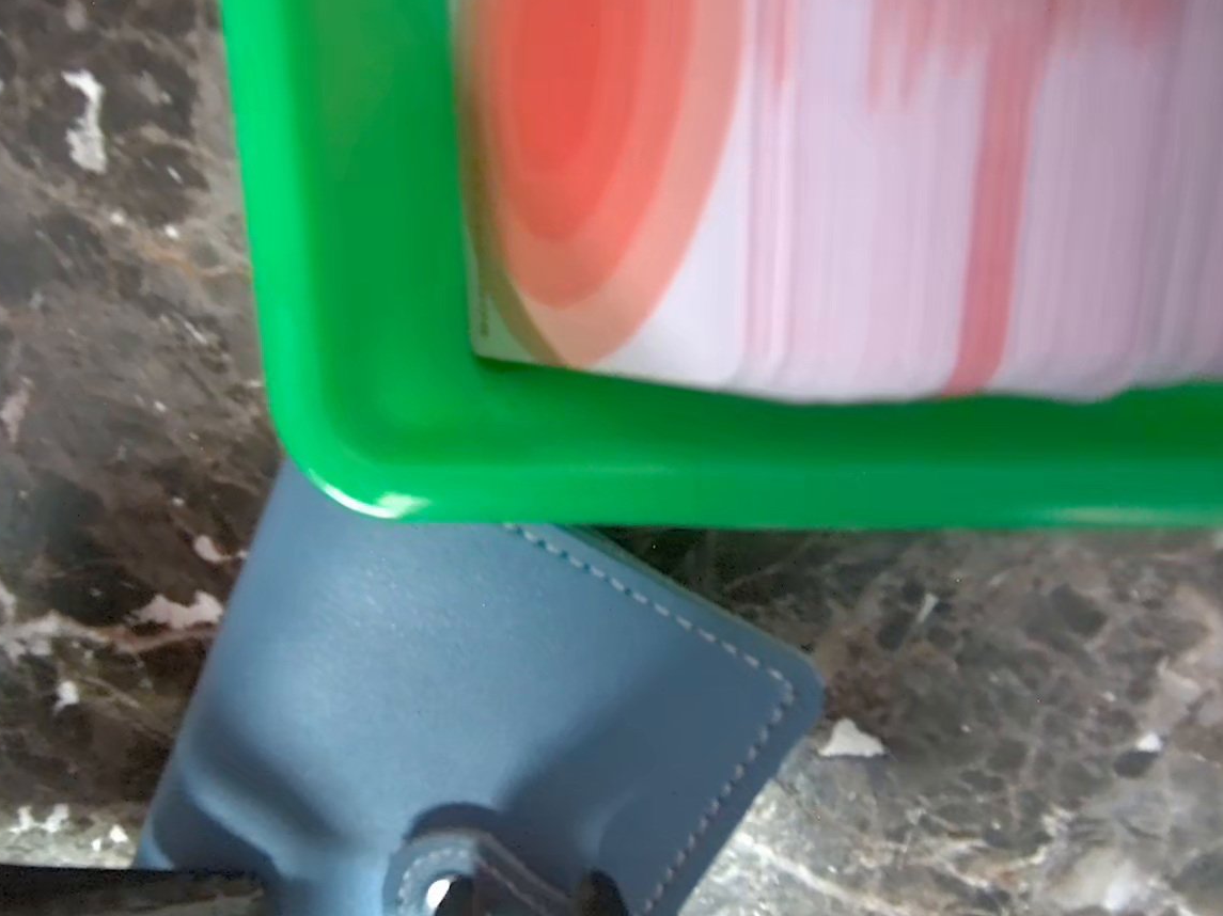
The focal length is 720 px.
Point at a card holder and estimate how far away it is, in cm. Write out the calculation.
Position in the image: (471, 682)
Opposite edges: (186, 712), (683, 906)
Size in the image = sqrt((683 - 186)^2 + (906 - 712)^2) = 534 px
Physical size: about 7.5 cm
Distance = focal length * physical size / size in the image = 720 * 7.5 / 534 = 10.1 cm
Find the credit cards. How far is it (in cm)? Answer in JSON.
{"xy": [950, 116], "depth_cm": 4.6}
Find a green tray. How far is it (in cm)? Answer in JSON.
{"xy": [348, 174], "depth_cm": 6.7}
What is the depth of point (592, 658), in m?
0.092
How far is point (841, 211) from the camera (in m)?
0.048
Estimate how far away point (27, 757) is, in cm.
13.4
